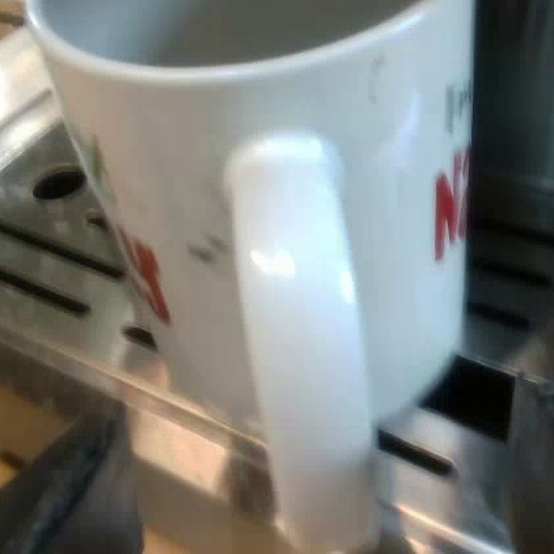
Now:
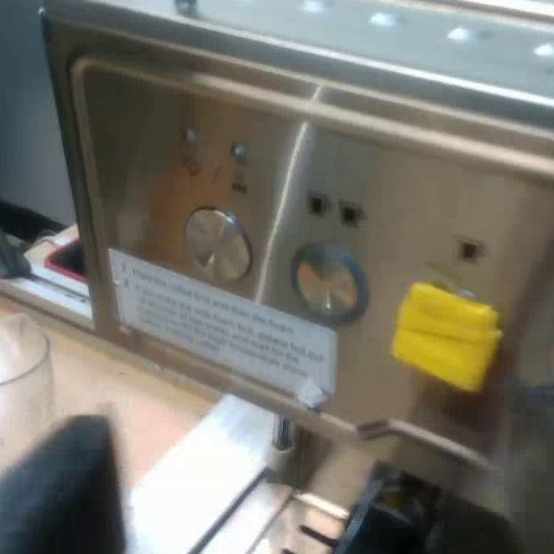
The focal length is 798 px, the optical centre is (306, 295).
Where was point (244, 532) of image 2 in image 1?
[33, 125]
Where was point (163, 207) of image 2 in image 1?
out of view
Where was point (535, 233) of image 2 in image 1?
out of view
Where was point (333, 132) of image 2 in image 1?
out of view
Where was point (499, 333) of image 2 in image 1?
out of view
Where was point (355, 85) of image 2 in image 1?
out of view
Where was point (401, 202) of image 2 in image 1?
out of view
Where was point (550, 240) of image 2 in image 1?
out of view
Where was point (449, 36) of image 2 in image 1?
out of view
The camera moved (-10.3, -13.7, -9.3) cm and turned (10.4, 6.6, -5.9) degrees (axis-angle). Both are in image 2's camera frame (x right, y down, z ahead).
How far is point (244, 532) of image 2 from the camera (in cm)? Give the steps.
Same point in image 1: (33, 125)
Lens distortion: small
Without the rotation = (33, 125) rotated by (-10.4, -6.6, 5.9) degrees = (-54, 236)
Parallax in x = -54 − 244 = -298 px
Pixels from centre = -54 − 306 = -360 px
Depth = (focal length × move right − pixels from centre × move ahead) / parallax = (798 × (-10.3) − (-360) × (-9.3)) / (-298) = (-8219.4 − 3348) / (-298) = -11567.4 / (-298) = 38.8 cm
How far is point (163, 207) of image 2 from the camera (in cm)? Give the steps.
Same point in image 1: out of view, so can't triangulate
Depth ≈ 19.7 cm
